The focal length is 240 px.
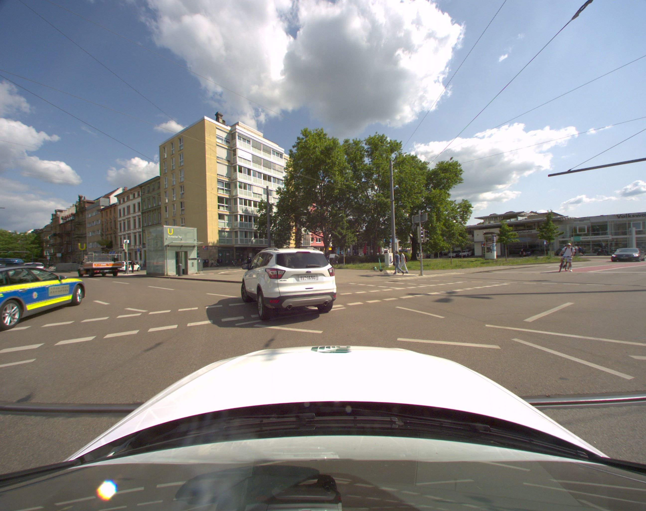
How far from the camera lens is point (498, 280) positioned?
1241 cm

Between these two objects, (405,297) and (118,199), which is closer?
(405,297)

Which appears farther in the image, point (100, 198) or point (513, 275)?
point (100, 198)

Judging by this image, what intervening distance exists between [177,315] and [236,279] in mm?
9433

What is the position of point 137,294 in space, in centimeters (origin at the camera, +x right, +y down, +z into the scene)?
(-822, 172, 1046)

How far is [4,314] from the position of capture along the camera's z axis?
17.7ft

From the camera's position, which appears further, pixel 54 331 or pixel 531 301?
pixel 531 301

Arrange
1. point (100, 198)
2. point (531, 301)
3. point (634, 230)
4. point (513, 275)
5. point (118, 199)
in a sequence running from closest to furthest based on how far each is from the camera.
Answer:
point (531, 301), point (513, 275), point (634, 230), point (118, 199), point (100, 198)

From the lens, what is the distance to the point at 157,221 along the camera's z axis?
46.4 meters

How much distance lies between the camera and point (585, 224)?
46.3 m

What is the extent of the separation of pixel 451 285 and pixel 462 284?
0.60m

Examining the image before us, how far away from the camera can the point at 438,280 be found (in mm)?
13243

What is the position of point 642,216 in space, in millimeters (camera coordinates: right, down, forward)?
(54739, -6358, 42064)

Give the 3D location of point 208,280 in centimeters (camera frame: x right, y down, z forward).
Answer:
(-806, 175, 1632)

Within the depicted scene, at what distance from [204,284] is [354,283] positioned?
8780 mm

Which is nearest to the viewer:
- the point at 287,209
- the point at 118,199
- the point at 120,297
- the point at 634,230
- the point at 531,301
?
the point at 531,301

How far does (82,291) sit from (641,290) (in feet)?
61.0

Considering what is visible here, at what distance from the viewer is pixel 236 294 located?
9.72 m

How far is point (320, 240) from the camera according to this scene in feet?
204

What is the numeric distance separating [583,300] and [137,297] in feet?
48.9

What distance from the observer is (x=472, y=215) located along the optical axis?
38.3 m

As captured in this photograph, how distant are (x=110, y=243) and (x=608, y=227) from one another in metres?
107

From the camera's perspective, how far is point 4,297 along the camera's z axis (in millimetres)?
5346
